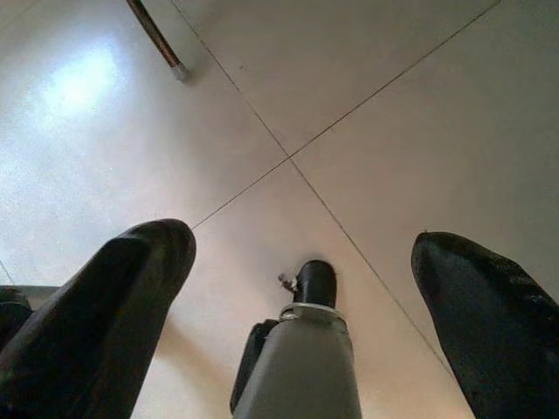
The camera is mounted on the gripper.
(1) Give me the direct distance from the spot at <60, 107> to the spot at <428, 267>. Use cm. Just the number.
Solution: 77.5
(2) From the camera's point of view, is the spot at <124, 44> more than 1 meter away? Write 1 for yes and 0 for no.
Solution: 0
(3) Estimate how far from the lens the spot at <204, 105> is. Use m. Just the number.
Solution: 0.640
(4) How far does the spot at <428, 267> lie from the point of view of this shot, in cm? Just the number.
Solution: 9.3
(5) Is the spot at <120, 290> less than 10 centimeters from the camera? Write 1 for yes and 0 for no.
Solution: 1
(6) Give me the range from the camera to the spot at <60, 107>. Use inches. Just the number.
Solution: 26.8
